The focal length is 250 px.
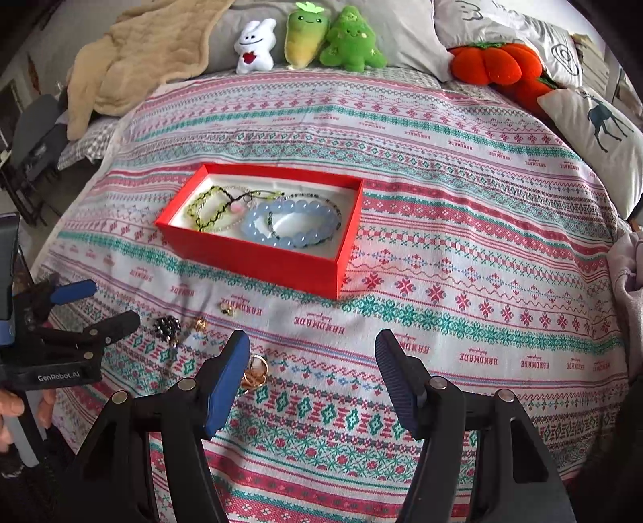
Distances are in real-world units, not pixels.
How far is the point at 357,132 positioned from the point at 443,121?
152 mm

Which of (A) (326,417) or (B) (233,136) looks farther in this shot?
(B) (233,136)

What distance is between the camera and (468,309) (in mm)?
187

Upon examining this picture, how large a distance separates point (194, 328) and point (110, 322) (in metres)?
0.080

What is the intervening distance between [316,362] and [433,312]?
10.5 centimetres

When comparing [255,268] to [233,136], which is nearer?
[255,268]

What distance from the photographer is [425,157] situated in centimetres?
29.5

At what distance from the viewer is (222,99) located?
1.300 ft

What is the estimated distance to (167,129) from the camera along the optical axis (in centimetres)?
41.6

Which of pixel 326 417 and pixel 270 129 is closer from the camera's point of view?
pixel 326 417

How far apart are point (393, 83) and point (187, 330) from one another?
0.512 meters

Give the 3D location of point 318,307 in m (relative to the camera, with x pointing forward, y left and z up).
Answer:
(0.198, -0.003, -0.029)

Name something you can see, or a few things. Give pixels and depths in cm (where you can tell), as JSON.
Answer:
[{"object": "beige blanket", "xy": [133, 60]}, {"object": "blue bead bracelet", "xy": [289, 225]}, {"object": "green bead bracelet", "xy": [205, 209]}, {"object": "deer pillow", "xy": [599, 129]}, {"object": "gold-orange ring", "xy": [255, 372]}, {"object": "red box", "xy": [257, 258], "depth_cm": 18.8}]

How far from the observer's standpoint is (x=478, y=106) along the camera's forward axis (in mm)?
295

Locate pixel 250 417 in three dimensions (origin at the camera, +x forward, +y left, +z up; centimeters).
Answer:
(15.8, 4.8, -10.9)

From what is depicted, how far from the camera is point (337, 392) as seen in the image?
0.556 ft

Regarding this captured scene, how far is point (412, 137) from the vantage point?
1.027ft

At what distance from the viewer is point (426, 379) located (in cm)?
7.4
